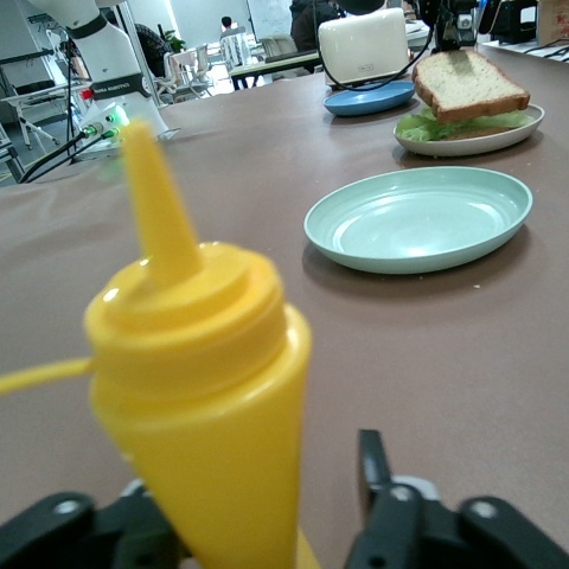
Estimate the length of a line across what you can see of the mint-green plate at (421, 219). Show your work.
Physical span ≈ 18.8 cm
Opposite edges: (308, 234), (530, 206)
Apparent span = √((530 − 308)² + (234 − 206)²) = 224 px
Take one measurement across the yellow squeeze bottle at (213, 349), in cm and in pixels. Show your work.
Physical span ≈ 3.7 cm
Opposite edges: (90, 341), (308, 356)
Apparent span = √((308 − 90)² + (356 − 341)²) = 219 px
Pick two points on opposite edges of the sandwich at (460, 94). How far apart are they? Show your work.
Physical span ≈ 13.3 cm
Opposite edges: (420, 96), (527, 92)
Apparent span = √((527 − 420)² + (96 − 92)²) = 107 px
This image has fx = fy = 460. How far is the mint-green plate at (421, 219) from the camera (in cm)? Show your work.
Distance = focal length × physical span / apparent span = 460 × 18.8 / 224 = 38.6 cm
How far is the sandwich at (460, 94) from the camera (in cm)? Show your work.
Distance = focal length × physical span / apparent span = 460 × 13.3 / 107 = 57.2 cm
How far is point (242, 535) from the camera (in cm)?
9.2
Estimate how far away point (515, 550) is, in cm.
9.3
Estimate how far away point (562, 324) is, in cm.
27.9
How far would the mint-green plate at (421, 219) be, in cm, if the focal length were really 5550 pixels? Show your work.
Distance = focal length × physical span / apparent span = 5550 × 18.8 / 224 = 465.8 cm
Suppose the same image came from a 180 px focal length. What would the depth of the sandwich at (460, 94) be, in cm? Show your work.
Distance = focal length × physical span / apparent span = 180 × 13.3 / 107 = 22.4 cm
